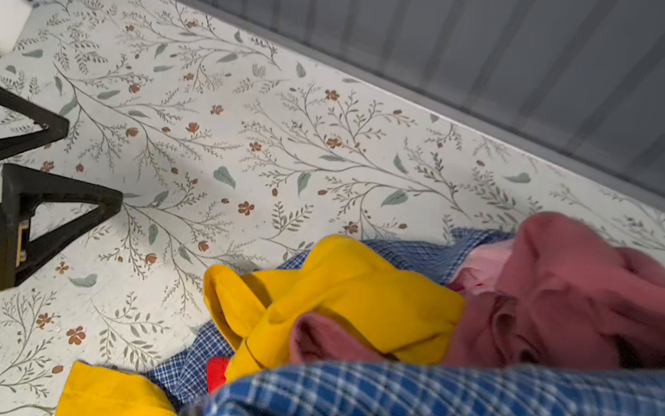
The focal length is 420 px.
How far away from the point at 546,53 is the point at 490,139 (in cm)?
9.4

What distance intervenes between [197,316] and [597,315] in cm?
27.0

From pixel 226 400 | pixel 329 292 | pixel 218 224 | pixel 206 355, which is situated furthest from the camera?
pixel 218 224

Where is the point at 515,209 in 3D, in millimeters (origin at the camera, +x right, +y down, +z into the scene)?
(172, 0, 489)

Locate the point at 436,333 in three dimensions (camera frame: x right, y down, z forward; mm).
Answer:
(53, 65, 260)

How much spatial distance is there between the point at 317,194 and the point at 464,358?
9.33 inches

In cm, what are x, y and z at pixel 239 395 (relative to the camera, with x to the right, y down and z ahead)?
(-2.0, 3.8, 8.9)

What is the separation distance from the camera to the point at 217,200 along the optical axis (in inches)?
16.85

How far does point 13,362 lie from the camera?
303 mm

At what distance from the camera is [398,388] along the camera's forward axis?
0.113 m

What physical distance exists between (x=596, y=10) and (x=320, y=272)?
361 mm

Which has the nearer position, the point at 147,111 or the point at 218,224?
the point at 218,224

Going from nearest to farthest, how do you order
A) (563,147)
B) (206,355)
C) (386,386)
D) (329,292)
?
(386,386) < (329,292) < (206,355) < (563,147)

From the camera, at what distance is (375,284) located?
0.899 ft

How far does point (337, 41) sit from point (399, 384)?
545mm

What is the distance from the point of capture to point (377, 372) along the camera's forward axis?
0.112m

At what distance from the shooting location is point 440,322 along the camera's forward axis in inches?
10.42

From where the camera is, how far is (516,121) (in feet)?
1.865

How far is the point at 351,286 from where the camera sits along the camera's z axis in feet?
0.900

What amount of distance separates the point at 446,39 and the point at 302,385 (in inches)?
19.86

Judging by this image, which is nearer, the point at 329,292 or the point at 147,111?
the point at 329,292

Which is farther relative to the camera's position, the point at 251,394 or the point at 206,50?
the point at 206,50

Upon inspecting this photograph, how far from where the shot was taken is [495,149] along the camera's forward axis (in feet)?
1.742
